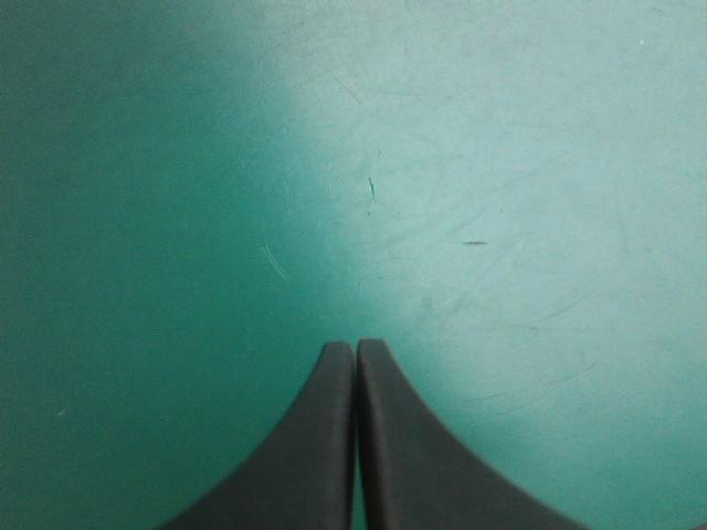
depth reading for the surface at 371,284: 22.9 cm
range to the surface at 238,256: 23.6 cm
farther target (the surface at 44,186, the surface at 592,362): the surface at 44,186
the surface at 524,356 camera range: 21.8 cm
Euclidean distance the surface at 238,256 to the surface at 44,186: 9.8 cm
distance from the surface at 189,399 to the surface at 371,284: 8.8 cm
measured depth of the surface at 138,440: 22.3 cm
